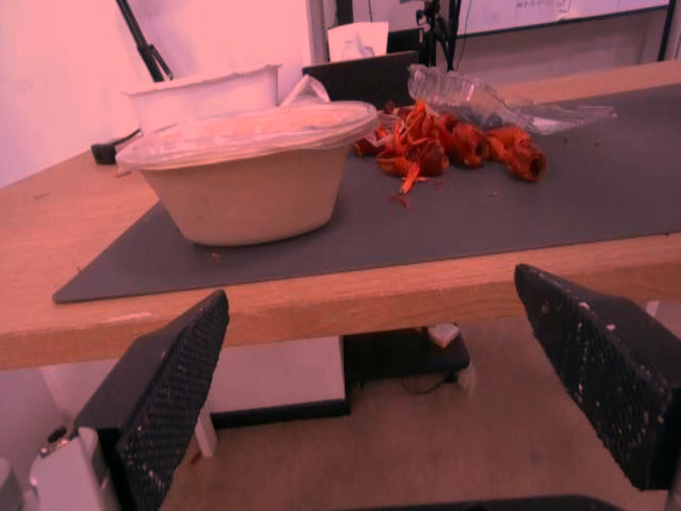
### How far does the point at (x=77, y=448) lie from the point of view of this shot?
roughly 6.2 centimetres

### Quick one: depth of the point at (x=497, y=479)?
roughly 94.2 centimetres

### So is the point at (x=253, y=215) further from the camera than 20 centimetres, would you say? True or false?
true

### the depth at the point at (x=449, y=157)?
roughly 38.6 centimetres

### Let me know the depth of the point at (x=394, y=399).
roughly 119.1 centimetres

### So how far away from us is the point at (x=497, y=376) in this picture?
roughly 121.9 centimetres

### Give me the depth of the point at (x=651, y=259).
roughly 20.2 centimetres

